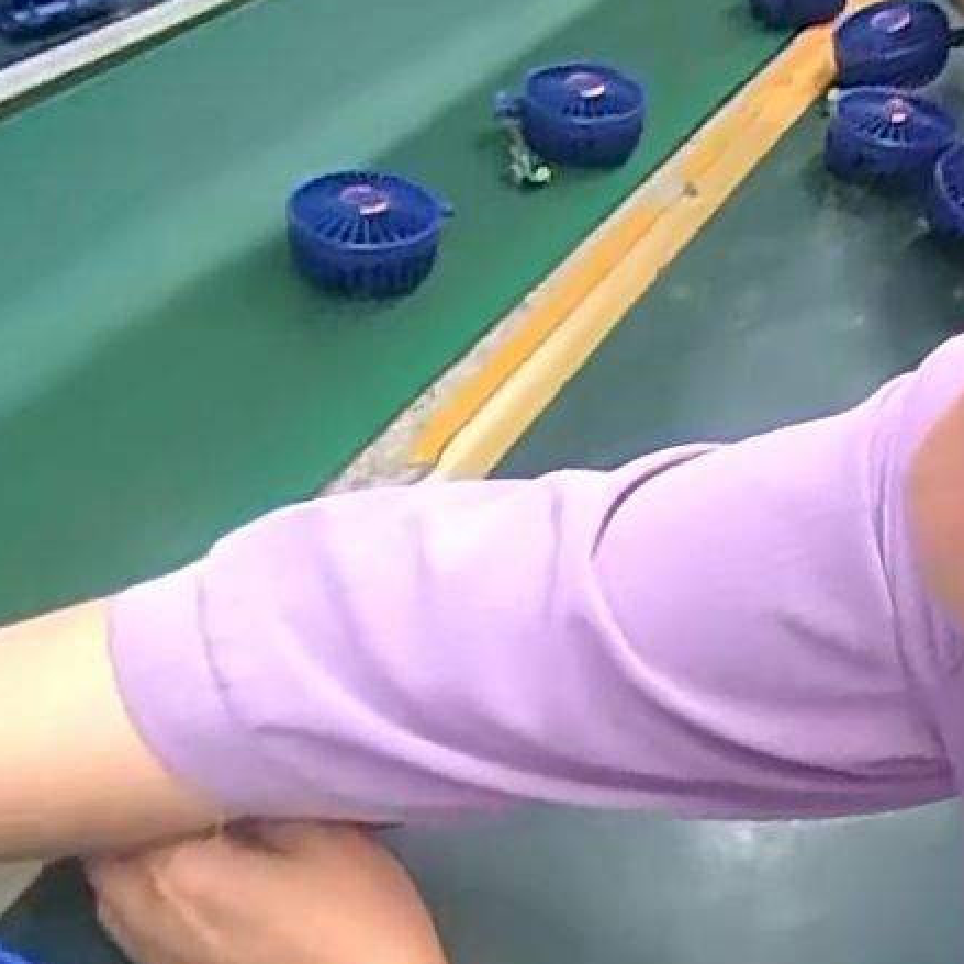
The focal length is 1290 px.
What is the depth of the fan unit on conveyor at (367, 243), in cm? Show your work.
Endpoints: (286, 218), (447, 218)
Physical size: about 9.7 cm
Size in the image = 447 - 286 = 161 px
Distance = focal length * physical size / size in the image = 1290 * 9.7 / 161 = 77.7 cm
